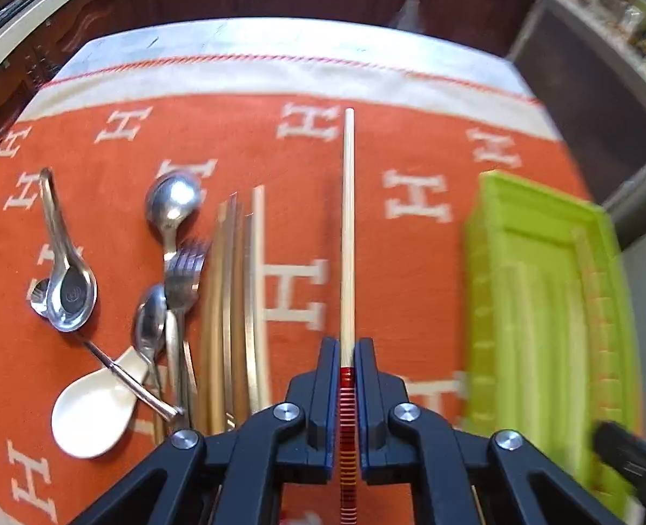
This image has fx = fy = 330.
The surface at column 434, row 63 and the surface at column 187, row 366 sit about 40.0 cm from each other.
In camera coordinates, the surface at column 187, row 366 has a depth of 16.6 cm.
Seen from the camera, the surface at column 434, row 63 lies at a depth of 33.4 cm.
